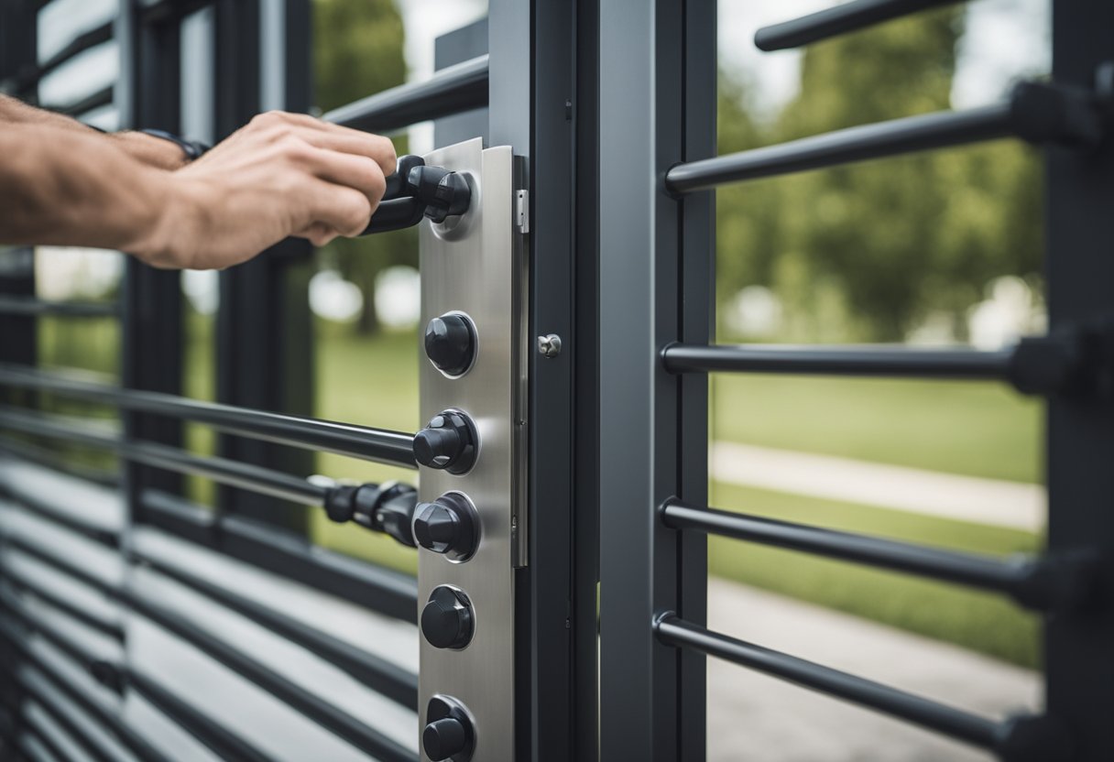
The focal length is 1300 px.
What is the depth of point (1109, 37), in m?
0.95
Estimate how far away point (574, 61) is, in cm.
105.3
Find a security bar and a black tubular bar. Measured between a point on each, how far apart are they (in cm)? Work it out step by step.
Security bar: pixel (901, 557), depth ≈ 96.2 cm
Black tubular bar: pixel (906, 136), depth ≈ 96.4 cm
Offset in the image plane ≈ 31.1 cm
Depth offset = 96.4 − 96.2 = 0.2 cm
Distance = √(offset in the image plane² + depth offset²) = √(31.1² + 0.2²) = 31.1 cm
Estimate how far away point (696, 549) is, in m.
1.04
